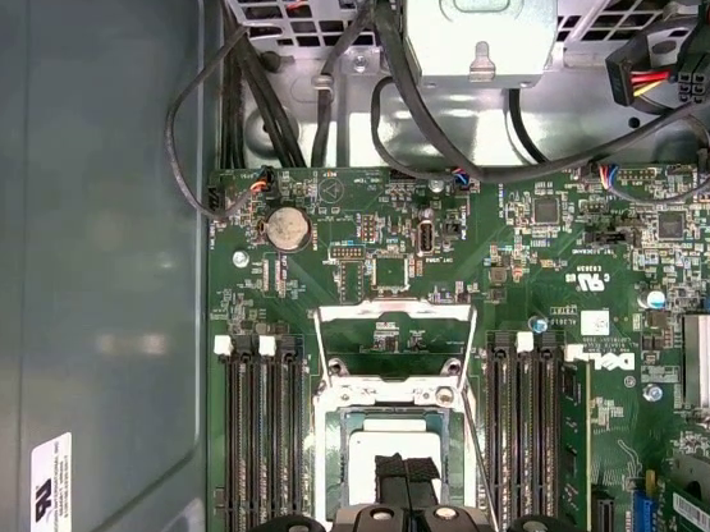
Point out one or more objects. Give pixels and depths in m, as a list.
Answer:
- cpu cover (394, 335): 0.239 m
- green motherboard (573, 247): 0.235 m

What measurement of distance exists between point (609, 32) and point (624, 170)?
0.066 m

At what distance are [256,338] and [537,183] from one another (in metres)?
0.151

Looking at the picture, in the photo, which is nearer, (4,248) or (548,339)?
(4,248)

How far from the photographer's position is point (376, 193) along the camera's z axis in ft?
0.799

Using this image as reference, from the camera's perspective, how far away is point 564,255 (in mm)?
236

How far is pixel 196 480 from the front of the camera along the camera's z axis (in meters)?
0.233

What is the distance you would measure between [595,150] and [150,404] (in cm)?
21.7

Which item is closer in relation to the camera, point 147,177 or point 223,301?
point 147,177

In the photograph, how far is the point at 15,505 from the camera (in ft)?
0.403

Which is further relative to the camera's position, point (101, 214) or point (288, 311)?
point (288, 311)

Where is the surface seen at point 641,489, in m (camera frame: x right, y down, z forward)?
(0.133, 0.104, 0.227)

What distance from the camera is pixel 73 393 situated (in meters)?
0.147

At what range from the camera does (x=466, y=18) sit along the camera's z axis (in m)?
0.162

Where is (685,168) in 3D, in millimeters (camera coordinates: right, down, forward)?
(156, -46, 233)

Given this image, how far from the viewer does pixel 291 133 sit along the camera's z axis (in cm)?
25.8

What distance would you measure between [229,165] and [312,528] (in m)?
0.199

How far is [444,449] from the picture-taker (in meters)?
0.231
